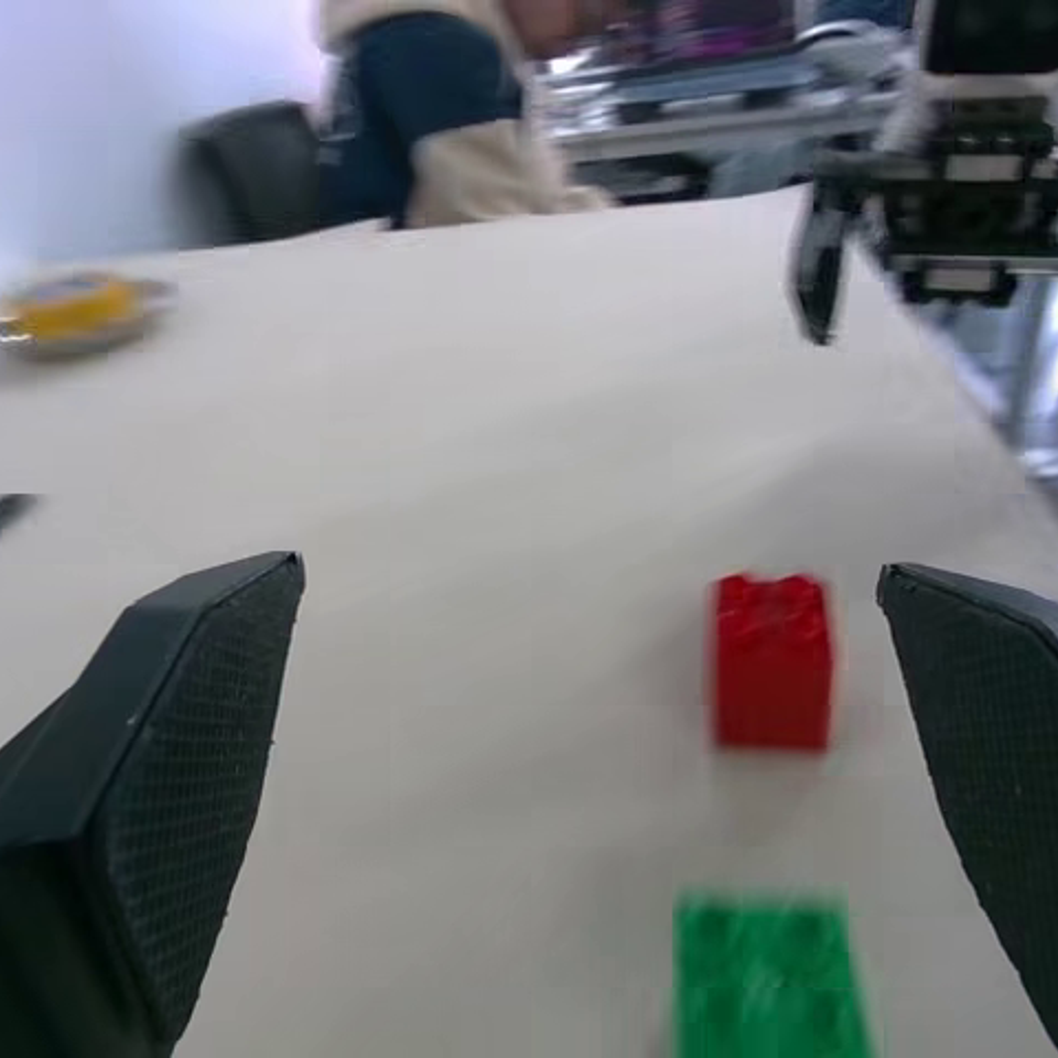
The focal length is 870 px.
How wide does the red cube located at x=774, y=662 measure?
0.030 m
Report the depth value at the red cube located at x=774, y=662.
0.226 m
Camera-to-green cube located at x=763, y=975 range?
0.153 m
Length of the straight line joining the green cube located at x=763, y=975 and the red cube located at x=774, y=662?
0.089 m
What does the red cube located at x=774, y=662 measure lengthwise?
0.045 m
